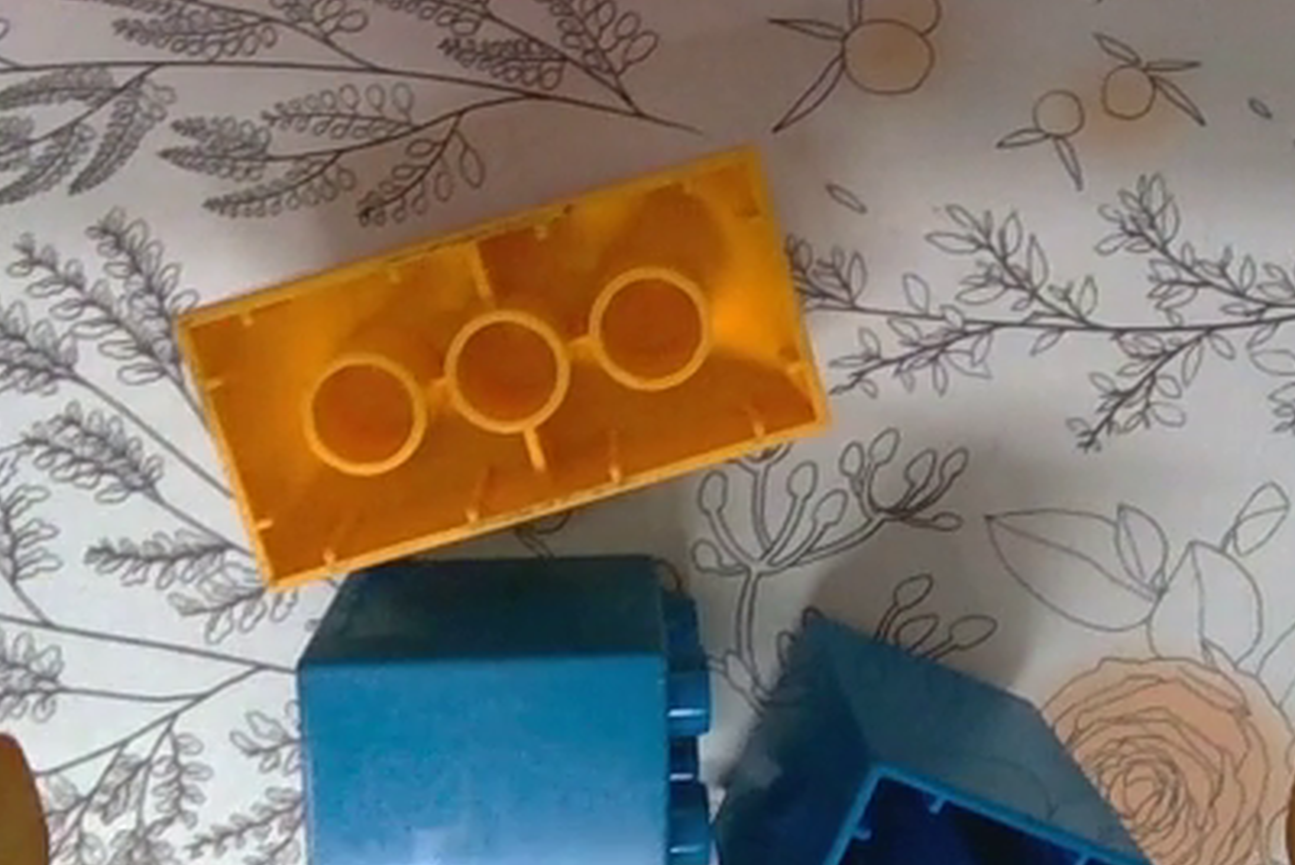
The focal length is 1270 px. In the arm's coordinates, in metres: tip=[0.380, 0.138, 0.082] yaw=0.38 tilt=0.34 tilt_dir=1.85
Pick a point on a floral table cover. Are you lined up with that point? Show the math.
Floral table cover: at (1231, 186)
Spot straight below the gripper: (648, 588)
Offset right in the picture ≈ 0.075 m
Offset up in the picture ≈ 0.043 m
Picture right, in the arm's axes = (cos(yaw), sin(yaw)) = (cos(0.38), sin(0.38)) = (0.929, 0.371)
Picture up, in the arm's axes = (-sin(yaw), cos(yaw)) = (-0.371, 0.929)
Move = offset right × picture right + offset up × picture up = 0.075 × (0.929, 0.371) + 0.043 × (-0.371, 0.929) = (0.054, 0.068) m
Target = tip + move = (0.380, 0.138) + (0.054, 0.068) = (0.434, 0.206) m
Length of the move = √(0.054² + 0.068²) = 0.087 m
Lined up (within 0.02 m)? 0.087 ≥ 0.02, so no
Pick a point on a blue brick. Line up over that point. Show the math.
Blue brick: at (503, 714)
Spot straight below the gripper: (648, 588)
Offset right in the picture ≈ -0.016 m
Offset up in the picture ≈ -0.010 m
Picture right, in the arm's axes = (cos(yaw), sin(yaw)) = (cos(0.38), sin(0.38)) = (0.929, 0.371)
Picture up, in the arm's axes = (-sin(yaw), cos(yaw)) = (-0.371, 0.929)
Move = offset right × picture right + offset up × picture up = -0.016 × (0.929, 0.371) + (-0.010) × (-0.371, 0.929) = (-0.011, -0.015) m
Target = tip + move = (0.380, 0.138) + (-0.011, -0.015) = (0.369, 0.123) m
Length of the move = √((-0.011)² + (-0.015)²) = 0.019 m
Lined up before moving (within 0.02 m)? 0.019 < 0.02, so yes
